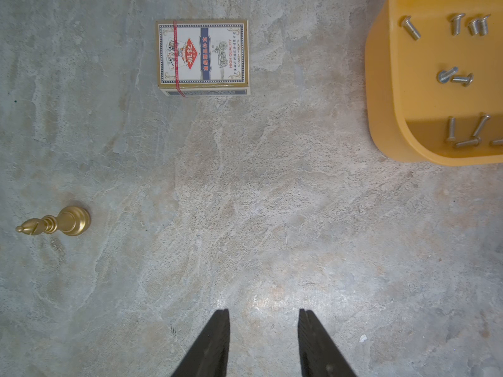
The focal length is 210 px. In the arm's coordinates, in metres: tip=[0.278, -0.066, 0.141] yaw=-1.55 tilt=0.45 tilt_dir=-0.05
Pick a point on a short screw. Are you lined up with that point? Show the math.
Short screw: at (406, 22)
Where the gripper would land: (261, 245)
Gap right in the image: about 0.145 m
Gap up in the image: about 0.209 m
Image right, in the arm's axes = (cos(yaw), sin(yaw)) = (cos(-1.55), sin(-1.55)) = (0.021, -1.000)
Image up, in the arm's axes = (-sin(yaw), cos(yaw)) = (1.000, 0.021)
Move = gap right * image right + gap up * image up = 0.145 * (0.021, -1.000) + 0.209 * (1.000, 0.021) = (0.212, -0.141) m
New position = tip + move = (0.278, -0.066) + (0.212, -0.141) = (0.490, -0.207) m
Distance to move = sqrt(0.212^2 + (-0.141)^2) = 0.255 m
Lined up (within 0.02 m)? 0.255 >= 0.02, so no
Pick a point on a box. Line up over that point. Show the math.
Box: at (207, 68)
Where the gripper would land: (261, 245)
Gap right in the image: about -0.050 m
Gap up in the image: about 0.163 m
Image right, in the arm's axes = (cos(yaw), sin(yaw)) = (cos(-1.55), sin(-1.55)) = (0.021, -1.000)
Image up, in the arm's axes = (-sin(yaw), cos(yaw)) = (1.000, 0.021)
Move = gap right * image right + gap up * image up = -0.050 * (0.021, -1.000) + 0.163 * (1.000, 0.021) = (0.162, 0.053) m
New position = tip + move = (0.278, -0.066) + (0.162, 0.053) = (0.440, -0.013) m
Distance to move = sqrt(0.162^2 + 0.053^2) = 0.170 m
Lined up before moving (within 0.02 m)? 0.170 >= 0.02, so no
